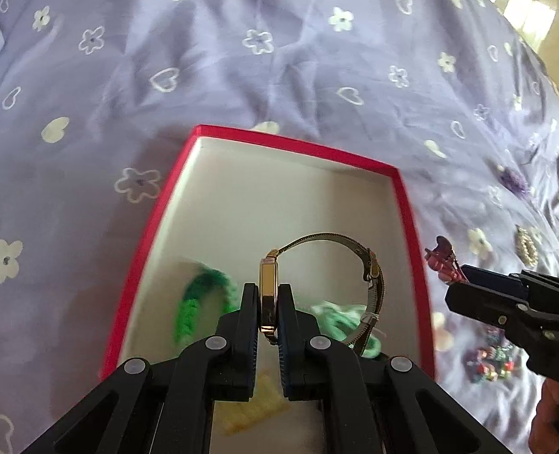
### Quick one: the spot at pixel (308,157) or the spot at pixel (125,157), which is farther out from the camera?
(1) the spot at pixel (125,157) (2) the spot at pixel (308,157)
2

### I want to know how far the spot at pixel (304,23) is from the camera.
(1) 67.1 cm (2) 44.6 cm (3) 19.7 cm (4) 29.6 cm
4

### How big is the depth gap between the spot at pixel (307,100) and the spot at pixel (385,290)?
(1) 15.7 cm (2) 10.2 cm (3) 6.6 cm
2

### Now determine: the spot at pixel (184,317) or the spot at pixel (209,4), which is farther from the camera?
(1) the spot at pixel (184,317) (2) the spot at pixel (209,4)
2

